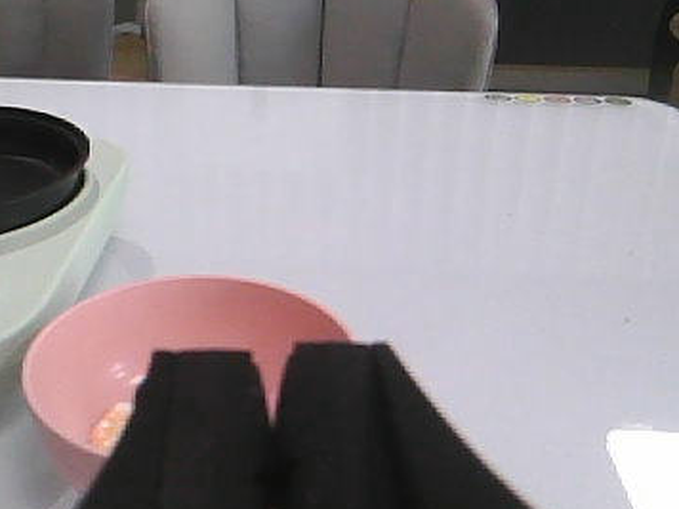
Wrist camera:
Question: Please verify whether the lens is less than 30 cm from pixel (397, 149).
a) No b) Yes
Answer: a

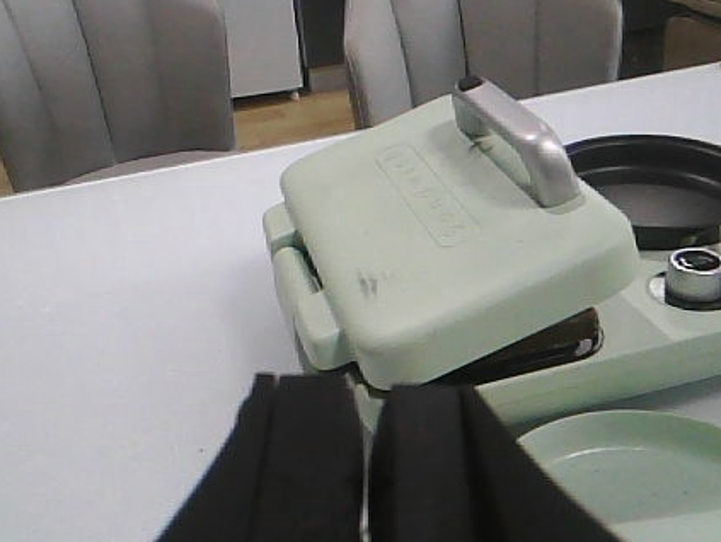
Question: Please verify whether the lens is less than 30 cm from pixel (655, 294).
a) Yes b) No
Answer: b

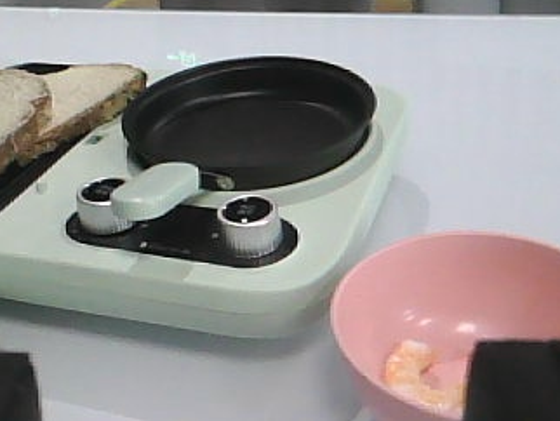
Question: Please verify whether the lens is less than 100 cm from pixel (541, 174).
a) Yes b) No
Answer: a

